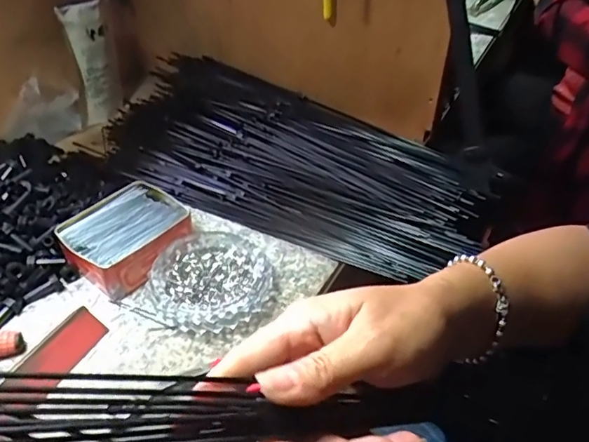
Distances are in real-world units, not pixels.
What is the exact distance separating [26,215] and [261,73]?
1.796ft

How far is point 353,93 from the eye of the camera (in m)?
0.857

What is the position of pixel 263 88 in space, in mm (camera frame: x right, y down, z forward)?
(-52, -220, 831)

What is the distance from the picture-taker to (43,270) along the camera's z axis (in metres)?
0.537

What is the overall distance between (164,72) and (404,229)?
537 mm

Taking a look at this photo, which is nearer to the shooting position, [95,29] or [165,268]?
[165,268]

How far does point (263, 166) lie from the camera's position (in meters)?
0.707

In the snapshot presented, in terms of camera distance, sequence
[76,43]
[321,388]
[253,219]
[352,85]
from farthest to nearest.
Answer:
[352,85], [76,43], [253,219], [321,388]

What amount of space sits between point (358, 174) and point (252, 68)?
1.389ft

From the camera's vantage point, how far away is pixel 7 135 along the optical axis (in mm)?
806

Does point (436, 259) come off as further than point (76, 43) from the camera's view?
No

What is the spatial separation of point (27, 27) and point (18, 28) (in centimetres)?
1.9

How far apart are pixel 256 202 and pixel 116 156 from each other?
259mm

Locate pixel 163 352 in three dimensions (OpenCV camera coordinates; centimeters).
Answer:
(-12.6, 12.6, 48.1)

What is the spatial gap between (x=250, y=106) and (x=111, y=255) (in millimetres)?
376

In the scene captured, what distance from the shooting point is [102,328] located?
49.6cm

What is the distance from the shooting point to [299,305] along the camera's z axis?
24.8 centimetres

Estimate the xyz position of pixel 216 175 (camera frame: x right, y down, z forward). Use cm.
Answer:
(-11.0, -6.4, 70.4)

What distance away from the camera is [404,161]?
715 mm

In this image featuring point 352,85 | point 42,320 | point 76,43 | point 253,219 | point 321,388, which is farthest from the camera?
point 352,85

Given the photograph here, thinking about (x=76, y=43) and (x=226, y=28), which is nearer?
(x=76, y=43)

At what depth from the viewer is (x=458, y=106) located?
84.2 centimetres

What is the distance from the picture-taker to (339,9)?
75.9cm
